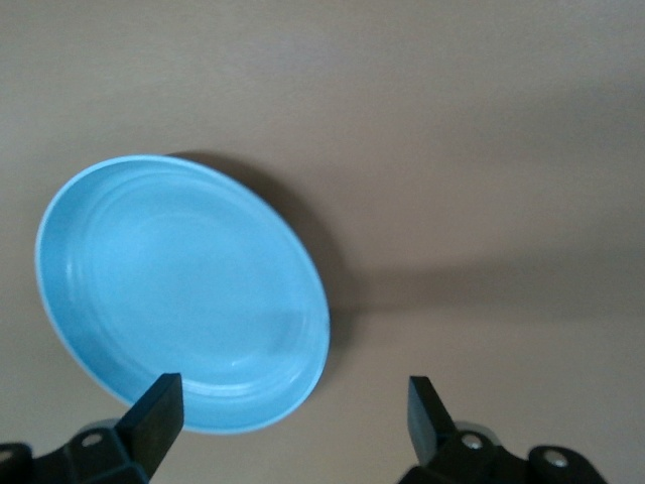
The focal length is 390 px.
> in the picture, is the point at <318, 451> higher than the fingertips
No
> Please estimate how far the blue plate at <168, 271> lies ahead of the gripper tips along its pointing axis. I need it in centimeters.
10.2 cm
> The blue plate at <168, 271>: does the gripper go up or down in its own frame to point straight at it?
Up
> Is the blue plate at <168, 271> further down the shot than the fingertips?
No
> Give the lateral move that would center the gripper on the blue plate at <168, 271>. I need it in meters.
Left 0.093 m
